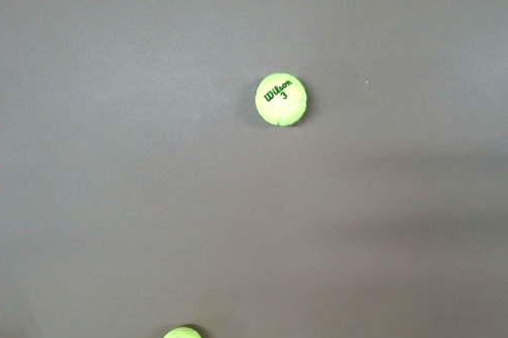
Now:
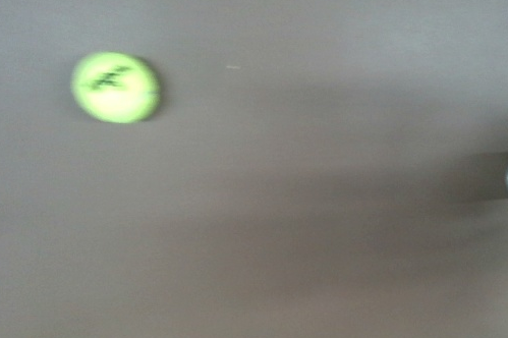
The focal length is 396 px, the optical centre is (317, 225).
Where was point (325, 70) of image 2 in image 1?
[444, 83]
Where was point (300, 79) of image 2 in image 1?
[422, 91]
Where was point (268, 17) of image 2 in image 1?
[397, 42]
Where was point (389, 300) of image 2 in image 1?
[501, 301]
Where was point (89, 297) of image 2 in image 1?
[240, 270]
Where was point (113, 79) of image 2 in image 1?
[281, 91]
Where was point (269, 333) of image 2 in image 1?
[383, 320]
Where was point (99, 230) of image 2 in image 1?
[254, 214]
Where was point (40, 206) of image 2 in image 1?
[216, 192]
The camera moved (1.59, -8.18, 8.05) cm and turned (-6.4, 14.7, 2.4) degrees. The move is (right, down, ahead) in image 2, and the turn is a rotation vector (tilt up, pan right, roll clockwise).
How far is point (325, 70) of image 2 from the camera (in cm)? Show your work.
In image 1: (444, 83)
Lens distortion: small
Without the rotation = (444, 83) rotated by (6.4, -14.7, -2.4) degrees = (335, 35)
Shift in y = 35 - 70 = -35 px
Pixels from centre = 35 - 225 = -190 px
Depth = (focal length * move down - pixels from centre * move ahead) / shift = (396 * (-8.18) - (-190) * 8.05) / (-35) = (-3239.28 - (-1529.5)) / (-35) = -1709.78 / (-35) = 48.9 cm
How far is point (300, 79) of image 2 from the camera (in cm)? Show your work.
In image 1: (422, 91)
Lens distortion: small
Without the rotation = (422, 91) rotated by (6.4, -14.7, -2.4) degrees = (314, 42)
Shift in y = 42 - 79 = -37 px
Pixels from centre = 42 - 225 = -183 px
Depth = (focal length * move down - pixels from centre * move ahead) / shift = (396 * (-8.18) - (-183) * 8.05) / (-37) = (-3239.28 - (-1473.15)) / (-37) = -1766.13 / (-37) = 47.7 cm
